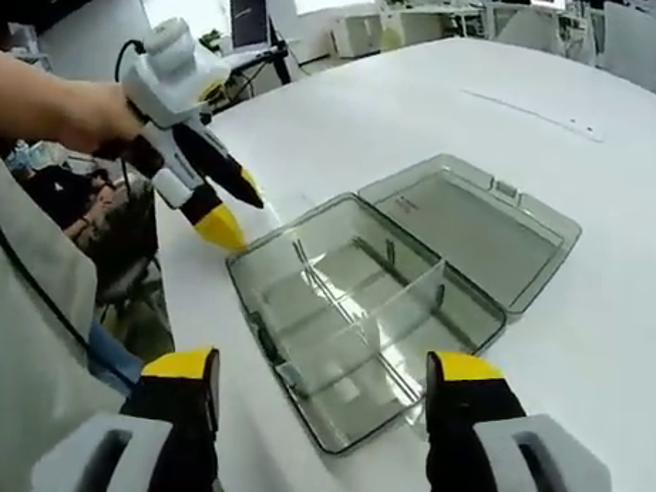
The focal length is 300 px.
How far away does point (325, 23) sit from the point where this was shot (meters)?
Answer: 3.675
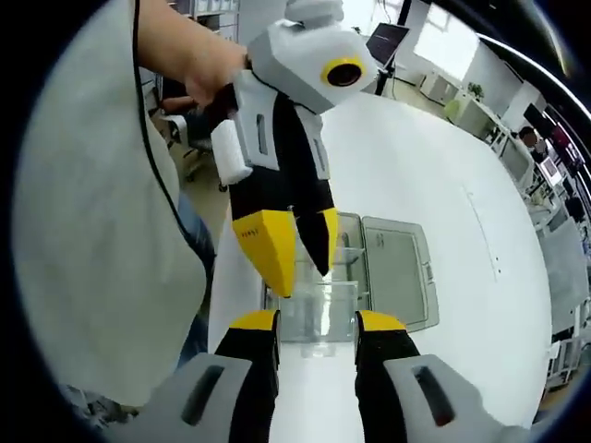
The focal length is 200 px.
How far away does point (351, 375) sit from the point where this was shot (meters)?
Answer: 0.194
